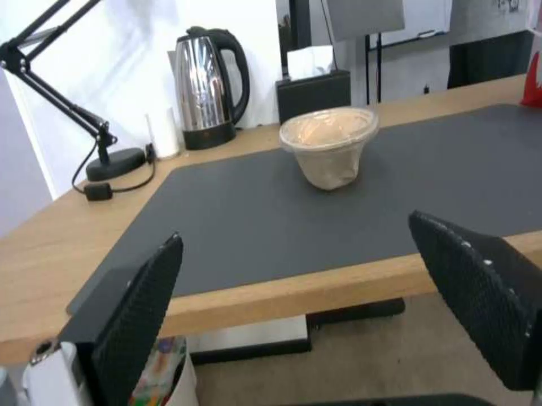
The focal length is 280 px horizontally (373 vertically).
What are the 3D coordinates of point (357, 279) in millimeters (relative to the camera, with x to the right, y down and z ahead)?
(79, 49, 250)

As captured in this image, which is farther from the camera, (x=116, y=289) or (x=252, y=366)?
(x=252, y=366)

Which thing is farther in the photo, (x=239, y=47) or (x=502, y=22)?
(x=502, y=22)

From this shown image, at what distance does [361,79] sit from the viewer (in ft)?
8.960

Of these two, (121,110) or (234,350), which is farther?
(234,350)

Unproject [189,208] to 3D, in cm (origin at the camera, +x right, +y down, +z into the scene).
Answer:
(-13.1, 0.2, 44.4)

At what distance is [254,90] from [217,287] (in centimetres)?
65.9

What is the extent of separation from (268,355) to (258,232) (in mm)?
944

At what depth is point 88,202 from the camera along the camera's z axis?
22.37 inches

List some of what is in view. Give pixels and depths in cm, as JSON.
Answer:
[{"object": "bowl", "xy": [329, 144], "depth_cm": 34.2}]

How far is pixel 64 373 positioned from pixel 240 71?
2.540 feet

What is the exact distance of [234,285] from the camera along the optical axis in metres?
0.277

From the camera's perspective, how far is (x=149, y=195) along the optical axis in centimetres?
52.9

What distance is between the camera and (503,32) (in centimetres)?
100.8

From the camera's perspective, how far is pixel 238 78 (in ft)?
2.713

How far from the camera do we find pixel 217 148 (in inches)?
29.06

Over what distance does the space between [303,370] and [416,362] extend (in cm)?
43.8

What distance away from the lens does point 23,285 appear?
0.349m
